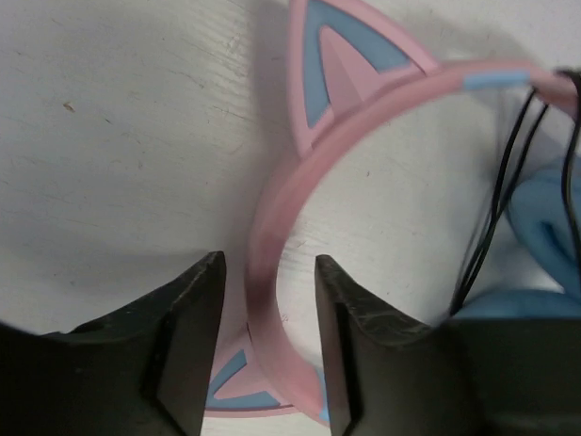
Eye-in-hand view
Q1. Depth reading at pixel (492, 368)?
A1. Approximately 0.032 metres.

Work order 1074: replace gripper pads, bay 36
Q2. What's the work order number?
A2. 1074

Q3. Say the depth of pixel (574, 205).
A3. Approximately 0.158 metres.

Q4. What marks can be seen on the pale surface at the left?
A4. A few small dark specks

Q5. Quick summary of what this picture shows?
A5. Two black gripper fingers are positioned around a curved pink band with pink and blue cat-ear shapes, lying on a pale surface next to black cords and something blue.

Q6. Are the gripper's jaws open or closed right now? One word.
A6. Open

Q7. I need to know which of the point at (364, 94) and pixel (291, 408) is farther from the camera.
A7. Pixel (291, 408).

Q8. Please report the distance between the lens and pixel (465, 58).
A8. Approximately 0.160 metres.

